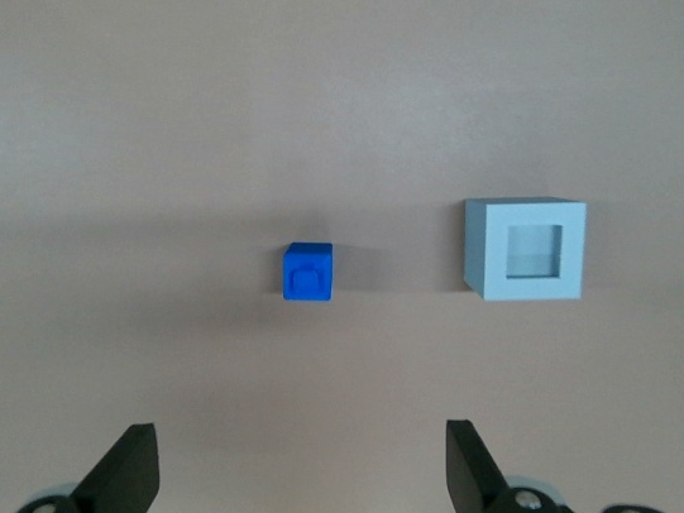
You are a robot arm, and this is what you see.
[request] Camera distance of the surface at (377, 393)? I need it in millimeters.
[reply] Approximately 561 millimeters.
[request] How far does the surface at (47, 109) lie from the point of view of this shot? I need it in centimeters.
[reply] Approximately 50.6 centimeters.
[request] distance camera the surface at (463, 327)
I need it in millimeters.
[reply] Approximately 547 millimeters.
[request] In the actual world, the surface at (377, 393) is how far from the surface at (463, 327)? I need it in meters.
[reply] Approximately 0.124 meters.
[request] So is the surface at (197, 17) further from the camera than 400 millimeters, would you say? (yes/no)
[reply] Yes.
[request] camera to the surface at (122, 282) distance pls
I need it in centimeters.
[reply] Approximately 53.9 centimeters.
